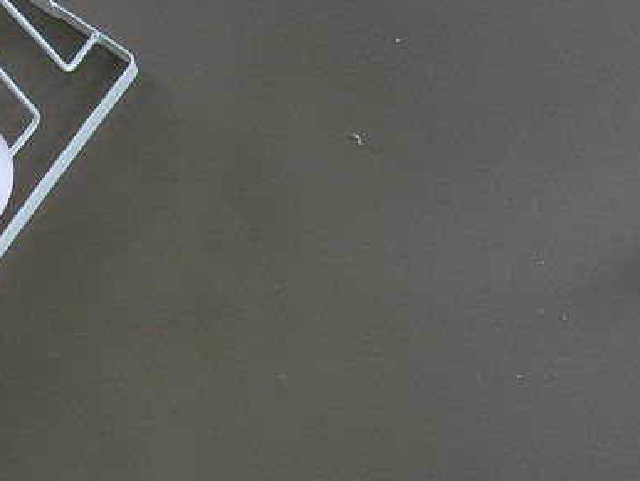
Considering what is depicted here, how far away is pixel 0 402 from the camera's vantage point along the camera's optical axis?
1.290 feet

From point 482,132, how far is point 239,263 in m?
0.156

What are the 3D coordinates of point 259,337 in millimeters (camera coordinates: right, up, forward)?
(-32, -52, 413)

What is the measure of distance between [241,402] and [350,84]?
187 millimetres

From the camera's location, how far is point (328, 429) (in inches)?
16.02

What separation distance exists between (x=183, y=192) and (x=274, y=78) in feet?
0.272

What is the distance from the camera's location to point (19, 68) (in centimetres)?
42.8

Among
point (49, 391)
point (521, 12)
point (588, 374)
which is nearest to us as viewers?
point (49, 391)

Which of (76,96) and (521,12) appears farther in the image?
(521,12)

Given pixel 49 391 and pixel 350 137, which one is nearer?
pixel 49 391

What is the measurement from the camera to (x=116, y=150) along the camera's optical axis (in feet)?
1.399

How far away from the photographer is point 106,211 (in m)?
0.419

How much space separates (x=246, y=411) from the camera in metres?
0.405

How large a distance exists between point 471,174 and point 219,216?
0.142 meters

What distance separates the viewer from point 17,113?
0.422m

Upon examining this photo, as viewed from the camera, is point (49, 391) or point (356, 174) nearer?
point (49, 391)

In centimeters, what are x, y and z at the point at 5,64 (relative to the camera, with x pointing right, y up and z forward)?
(-17.3, 9.7, 42.8)

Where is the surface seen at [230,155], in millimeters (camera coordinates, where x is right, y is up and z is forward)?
(-49, 47, 432)

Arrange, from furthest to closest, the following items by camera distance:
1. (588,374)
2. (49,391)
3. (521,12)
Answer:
1. (521,12)
2. (588,374)
3. (49,391)

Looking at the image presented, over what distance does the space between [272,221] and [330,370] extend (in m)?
0.087

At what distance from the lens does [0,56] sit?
42.9cm

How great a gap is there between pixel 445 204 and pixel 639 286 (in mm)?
115

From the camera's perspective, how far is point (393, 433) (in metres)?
0.410
